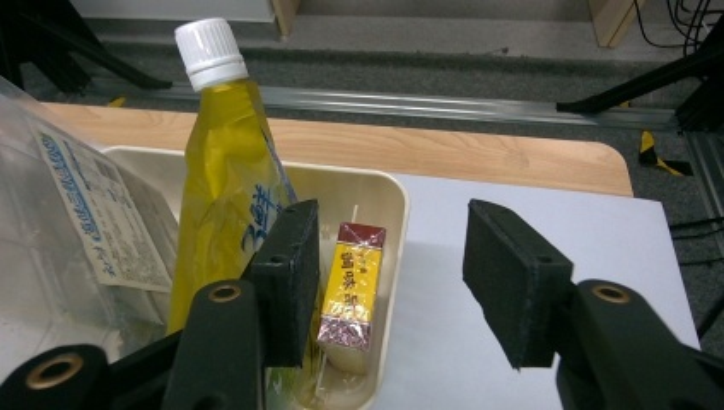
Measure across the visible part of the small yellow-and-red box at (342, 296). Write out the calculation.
Real span ~ 2.2 cm
Opposite edges: (326, 294), (374, 301)
Span in the image = sqrt((374 - 326)**2 + (301 - 294)**2) = 49 px
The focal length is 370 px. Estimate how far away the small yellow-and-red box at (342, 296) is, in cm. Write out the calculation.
Distance from the camera = focal length * real span / span in the image = 370 * 2.2 / 49 = 16.6 cm
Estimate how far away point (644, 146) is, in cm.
103.9
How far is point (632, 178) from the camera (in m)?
1.011
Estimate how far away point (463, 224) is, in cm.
31.5
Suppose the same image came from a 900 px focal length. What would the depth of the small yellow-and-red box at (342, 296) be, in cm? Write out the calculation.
Distance from the camera = focal length * real span / span in the image = 900 * 2.2 / 49 = 40.4 cm
